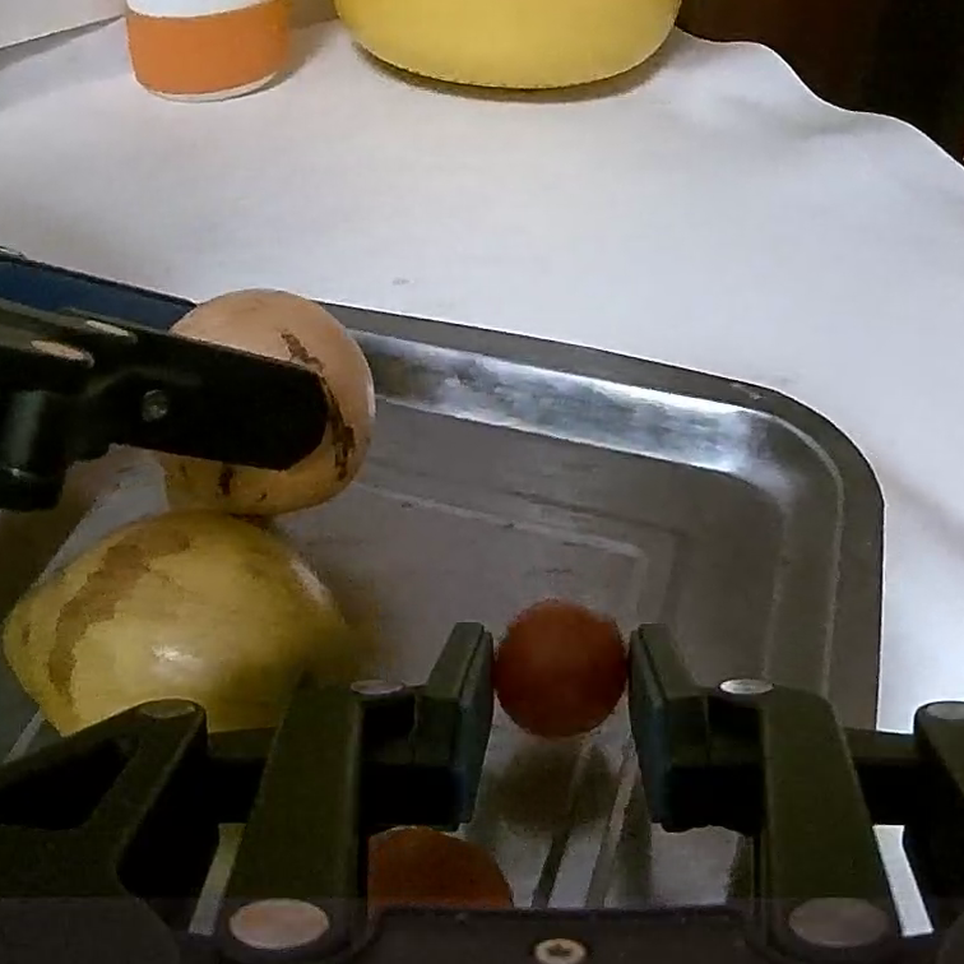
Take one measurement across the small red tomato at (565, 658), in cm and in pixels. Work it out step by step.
Physical size ≈ 2.1 cm
Edge pixels: (529, 732), (589, 611)
Size in the image = √((589 - 529)² + (732 - 611)²) = 135 px
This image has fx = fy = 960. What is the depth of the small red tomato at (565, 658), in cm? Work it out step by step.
Depth = focal length · physical size / size in the image = 960 · 2.1 / 135 = 14.9 cm
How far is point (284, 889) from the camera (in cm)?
5.8
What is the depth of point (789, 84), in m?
0.47
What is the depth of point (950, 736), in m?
0.08
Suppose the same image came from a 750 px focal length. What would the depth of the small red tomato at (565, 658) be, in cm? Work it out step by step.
Depth = focal length · physical size / size in the image = 750 · 2.1 / 135 = 11.7 cm
